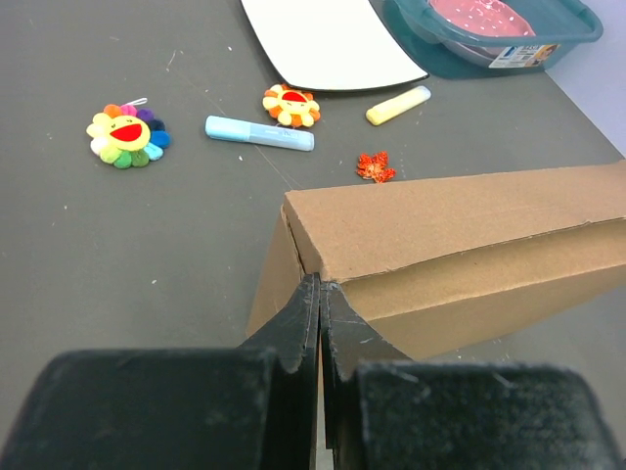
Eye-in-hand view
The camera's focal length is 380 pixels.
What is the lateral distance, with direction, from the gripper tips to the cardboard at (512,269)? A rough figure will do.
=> I'd say 0.09 m to the right.
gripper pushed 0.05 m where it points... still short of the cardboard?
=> No
